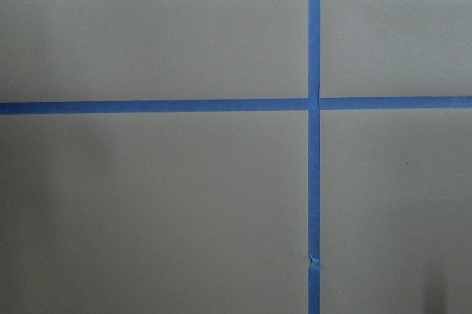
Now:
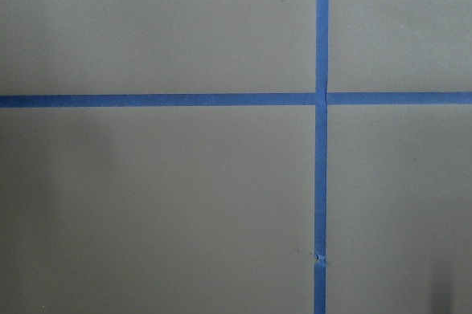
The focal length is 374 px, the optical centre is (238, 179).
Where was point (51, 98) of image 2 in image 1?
[47, 105]
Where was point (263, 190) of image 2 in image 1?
[257, 195]
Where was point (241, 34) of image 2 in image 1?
[234, 40]
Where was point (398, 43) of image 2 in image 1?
[389, 49]
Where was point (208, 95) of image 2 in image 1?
[202, 101]
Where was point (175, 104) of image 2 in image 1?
[170, 110]
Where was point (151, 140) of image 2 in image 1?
[146, 145]
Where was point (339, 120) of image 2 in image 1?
[332, 124]
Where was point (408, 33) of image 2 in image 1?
[399, 38]
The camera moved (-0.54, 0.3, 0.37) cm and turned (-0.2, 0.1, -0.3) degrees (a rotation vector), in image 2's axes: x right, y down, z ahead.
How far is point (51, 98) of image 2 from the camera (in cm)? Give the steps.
Match in image 1: (47, 105)
Lens distortion: small
Without the rotation = (47, 105) rotated by (0.2, -0.1, 0.3) degrees = (46, 103)
Parallax in x = 46 − 51 = -5 px, too small to triangulate
Estimated depth ≈ 30.7 cm
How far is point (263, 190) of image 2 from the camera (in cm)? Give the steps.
Match in image 1: (257, 195)
Lens distortion: small
Without the rotation = (257, 195) rotated by (0.2, -0.1, 0.3) degrees = (256, 194)
Parallax in x = 256 − 263 = -7 px, too small to triangulate
Estimated depth ≈ 31.2 cm
